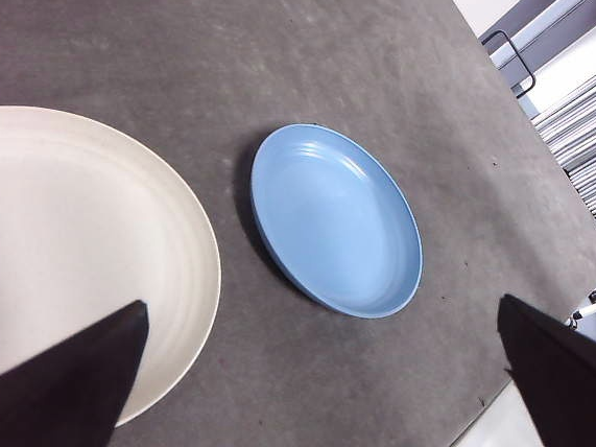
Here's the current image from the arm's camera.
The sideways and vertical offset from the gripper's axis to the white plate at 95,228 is 15.3 centimetres to the left and 5.9 centimetres down.
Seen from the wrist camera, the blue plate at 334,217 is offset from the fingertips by 0.8 centimetres to the right.
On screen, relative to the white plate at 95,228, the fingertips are lower.
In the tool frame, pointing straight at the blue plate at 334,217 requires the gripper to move down.
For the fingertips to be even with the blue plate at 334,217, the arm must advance 31.4 centimetres.
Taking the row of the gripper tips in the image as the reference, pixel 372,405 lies below it.
